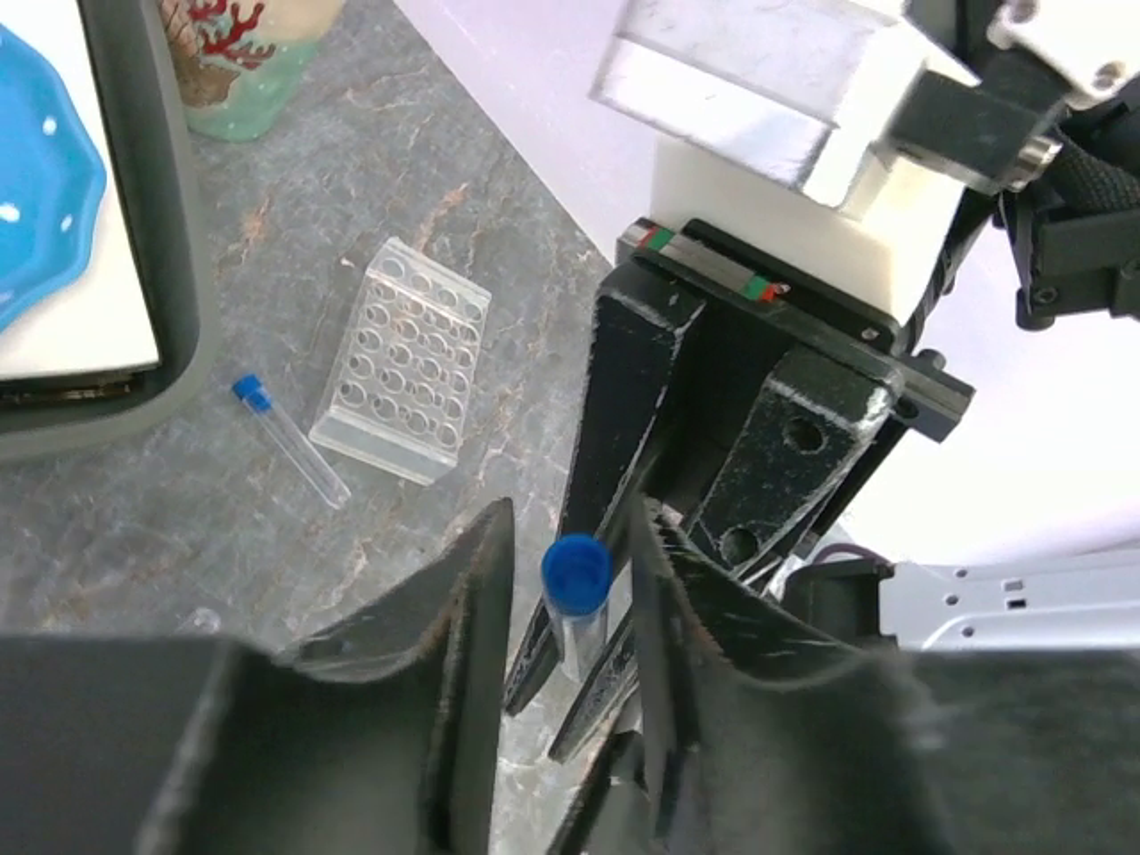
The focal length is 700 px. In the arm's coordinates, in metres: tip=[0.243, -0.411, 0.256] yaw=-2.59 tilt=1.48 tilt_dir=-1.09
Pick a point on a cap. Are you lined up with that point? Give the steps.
Cap: pixel (576, 565)
Where the gripper would land, going straight down: (255, 710)
Offset right in the image ≈ -0.009 m, ignoring height (the point only appears right of the landing spot because of the viewpoint)
Offset up in the image ≈ -0.017 m, ignoring height (the point only appears above the landing spot because of the viewpoint)
Image right, in the arm's axes = (cos(yaw), sin(yaw)) = (cos(-2.59), sin(-2.59)) = (-0.852, -0.524)
Image up, in the arm's axes = (-sin(yaw), cos(yaw)) = (0.524, -0.852)
Move = offset right * image right + offset up * image up = -0.009 * (-0.852, -0.524) + (-0.017) * (0.524, -0.852) = (-0.001, 0.019) m
Goal = tip + move = (0.243, -0.411) + (-0.001, 0.019) = (0.242, -0.392) m
Distance to move = sqrt((-0.001)^2 + 0.019^2) = 0.019 m
Lined up (within 0.02 m)? 0.019 < 0.02, so yes
